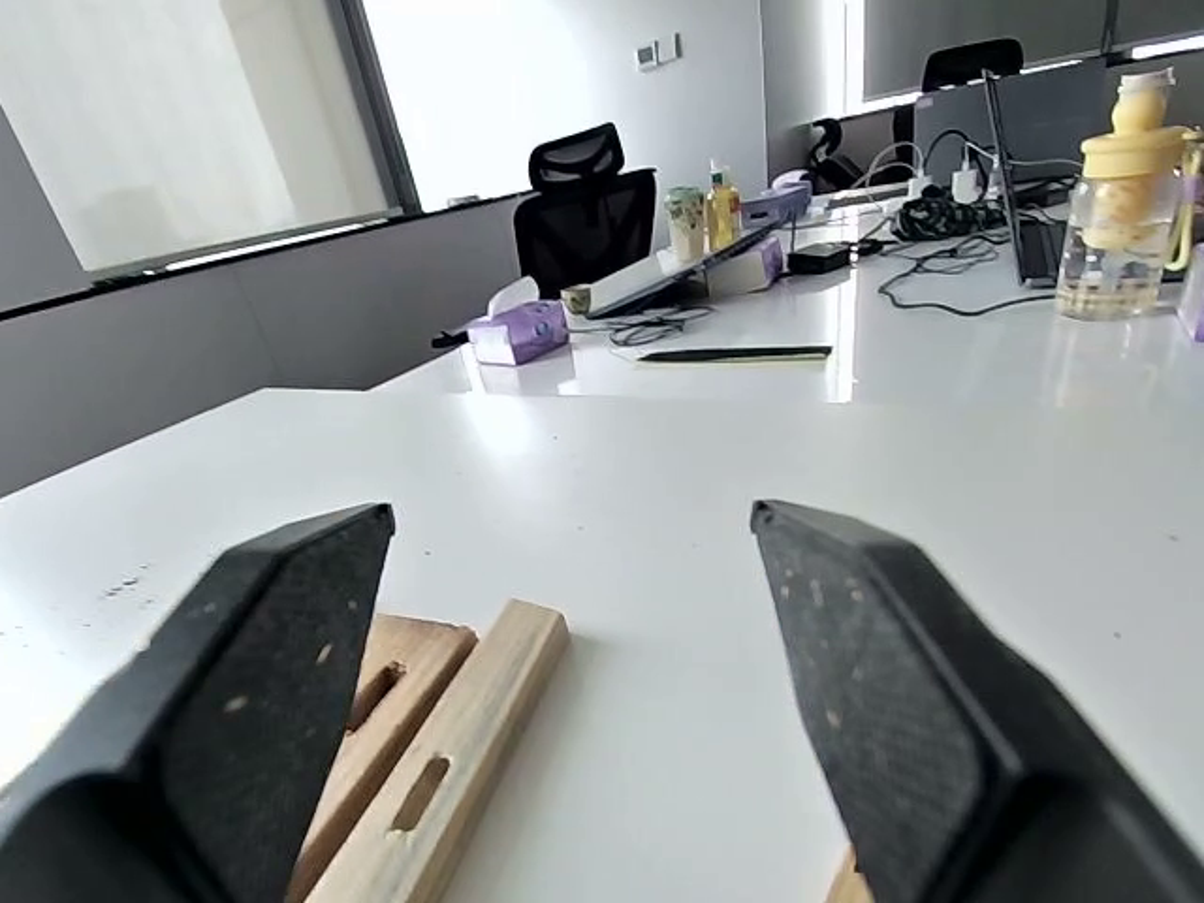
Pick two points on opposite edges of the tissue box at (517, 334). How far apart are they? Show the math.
True span ≈ 14.1 cm
Opposite edges: (472, 350), (564, 319)
Span in pixels = √((564 − 472)² + (350 − 319)²) = 97 px
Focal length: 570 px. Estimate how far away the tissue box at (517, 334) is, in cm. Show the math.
Distance from the camera = focal length × true span / span in pixels = 570 × 14.1 / 97 = 82.9 cm
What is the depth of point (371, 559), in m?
0.096
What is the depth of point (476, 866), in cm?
20.9
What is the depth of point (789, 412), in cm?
48.6
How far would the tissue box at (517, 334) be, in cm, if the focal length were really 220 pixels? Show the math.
Distance from the camera = focal length × true span / span in pixels = 220 × 14.1 / 97 = 32.0 cm
